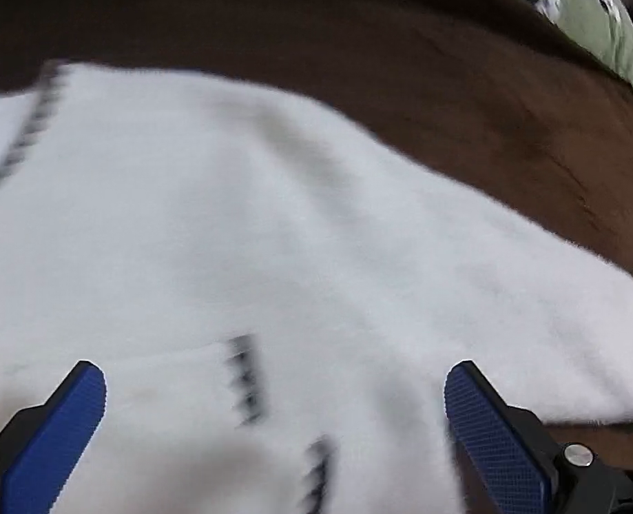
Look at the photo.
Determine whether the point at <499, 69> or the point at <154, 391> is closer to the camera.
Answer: point at <154, 391>
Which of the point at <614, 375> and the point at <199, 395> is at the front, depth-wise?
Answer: point at <199, 395>
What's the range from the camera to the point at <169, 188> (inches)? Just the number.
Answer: 8.5
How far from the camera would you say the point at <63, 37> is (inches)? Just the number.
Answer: 9.7
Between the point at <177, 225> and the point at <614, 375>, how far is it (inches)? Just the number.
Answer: 13.6
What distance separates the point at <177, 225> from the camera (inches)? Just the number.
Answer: 8.2
